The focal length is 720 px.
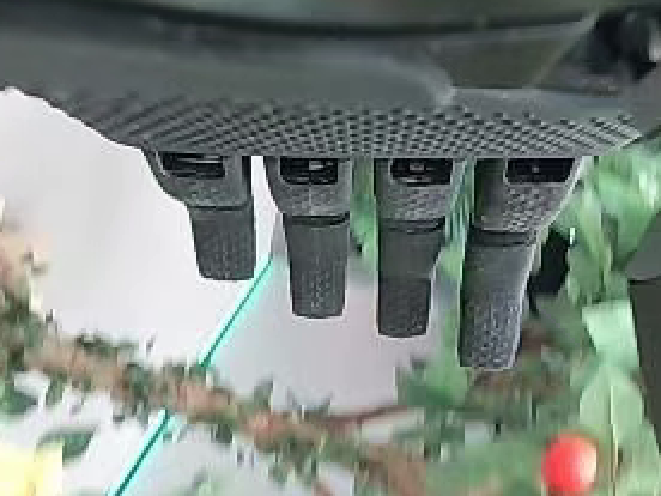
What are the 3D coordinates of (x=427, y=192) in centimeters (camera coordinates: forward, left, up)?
(12.7, -1.7, 0.9)

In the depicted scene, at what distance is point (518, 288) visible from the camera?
15.2 centimetres

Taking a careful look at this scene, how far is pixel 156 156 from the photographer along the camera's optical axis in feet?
0.397

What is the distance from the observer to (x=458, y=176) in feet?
0.421

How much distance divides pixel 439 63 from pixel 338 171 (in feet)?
0.236

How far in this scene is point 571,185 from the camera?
4.39 inches

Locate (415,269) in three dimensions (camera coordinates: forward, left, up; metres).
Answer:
(0.152, -0.018, -0.005)

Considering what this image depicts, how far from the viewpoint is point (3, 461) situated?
24.2 centimetres

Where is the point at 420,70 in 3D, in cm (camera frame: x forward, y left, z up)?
(6.1, -0.7, 1.4)

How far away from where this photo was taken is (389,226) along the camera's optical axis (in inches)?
5.63

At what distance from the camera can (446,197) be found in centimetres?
13.1

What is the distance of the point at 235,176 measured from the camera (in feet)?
0.432

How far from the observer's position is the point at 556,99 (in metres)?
0.069
